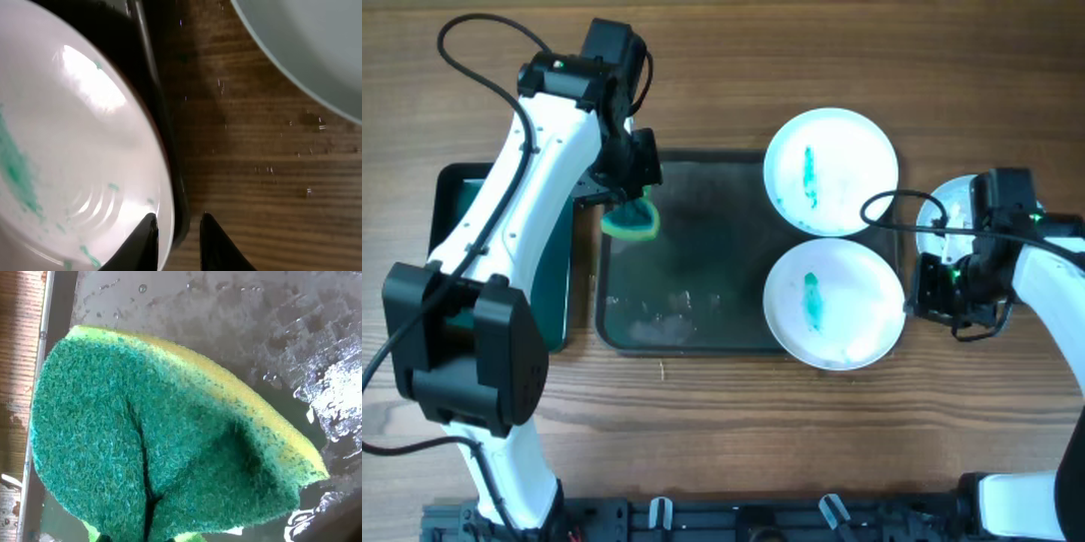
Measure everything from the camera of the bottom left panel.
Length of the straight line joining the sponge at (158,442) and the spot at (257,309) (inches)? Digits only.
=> 5.5
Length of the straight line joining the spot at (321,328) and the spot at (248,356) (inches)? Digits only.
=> 1.8
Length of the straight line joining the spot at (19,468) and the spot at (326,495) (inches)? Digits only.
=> 8.4
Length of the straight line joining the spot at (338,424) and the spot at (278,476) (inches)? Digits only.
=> 6.6
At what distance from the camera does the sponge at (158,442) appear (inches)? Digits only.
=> 3.2
